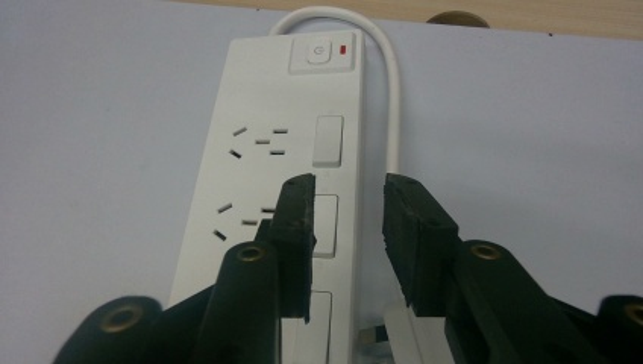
- sensor-to-point at <558, 240> distance (cm): 15.2
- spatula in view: nope
- 3D distance between the point at <573, 225> and the point at <156, 106> (cm): 25.8
